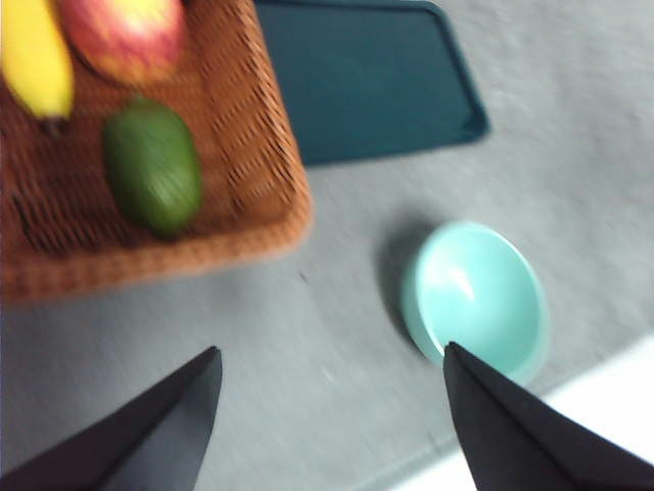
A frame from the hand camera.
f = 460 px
### What would it take, sideways and vertically, for the arm to point at the wicker basket seen at (268, 154)?
left by 4.6 centimeters, up by 1.9 centimeters

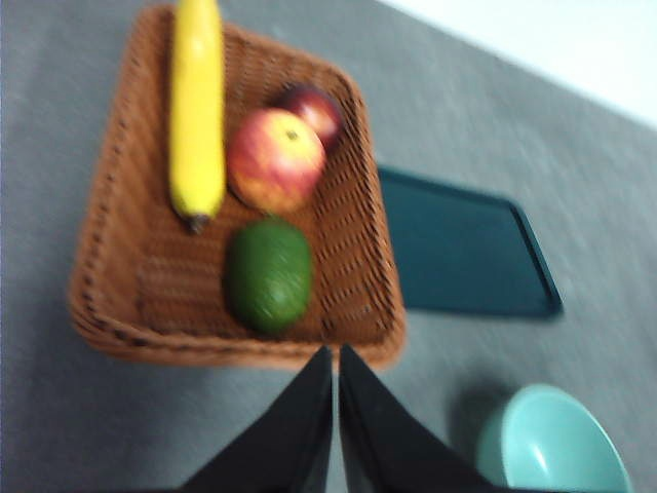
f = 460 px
### What would it take, sideways and vertically, for the arm to point at the darker red fruit seen at (313, 108)?
left by 1.9 centimeters, up by 4.5 centimeters

